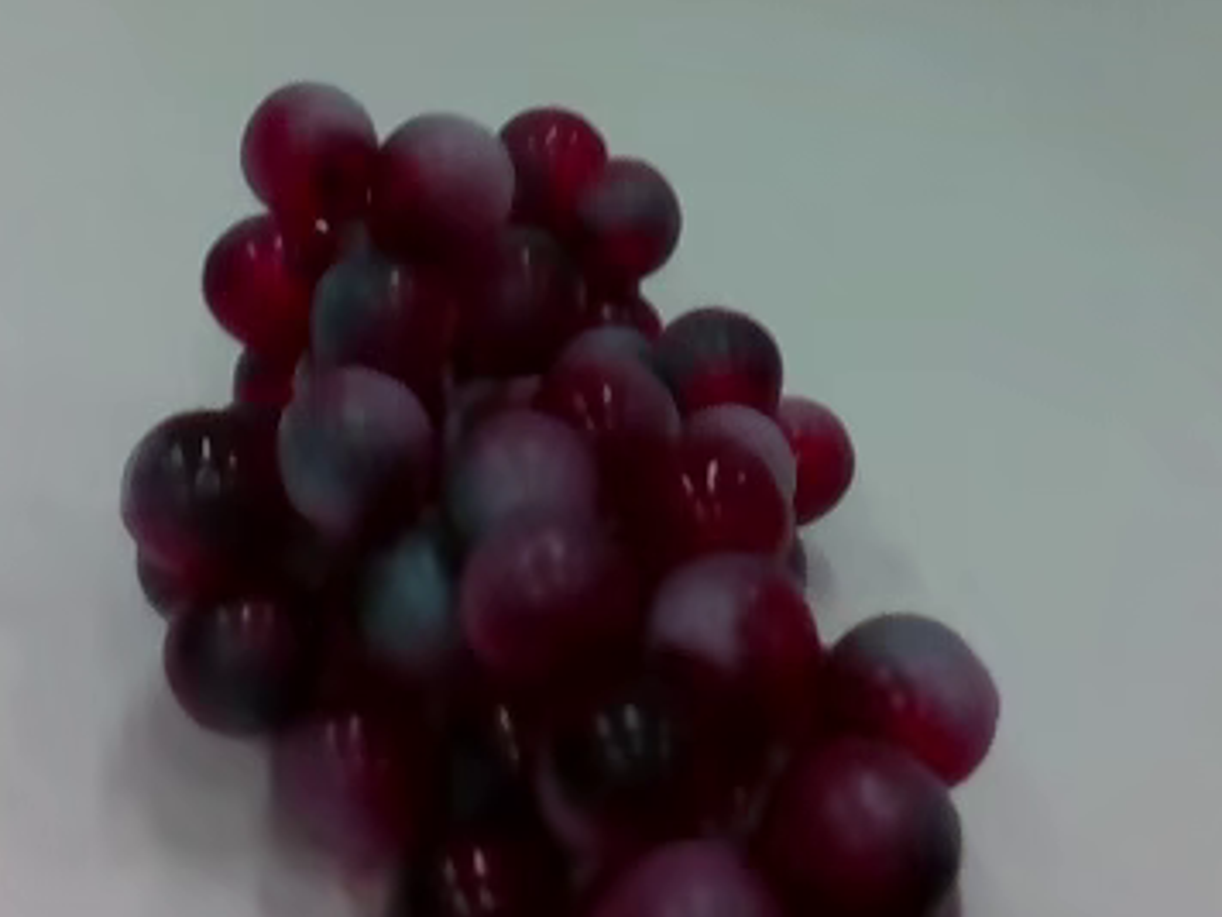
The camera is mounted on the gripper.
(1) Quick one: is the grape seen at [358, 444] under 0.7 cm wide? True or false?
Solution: False
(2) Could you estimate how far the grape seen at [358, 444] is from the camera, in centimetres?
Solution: 24.5 cm or so.
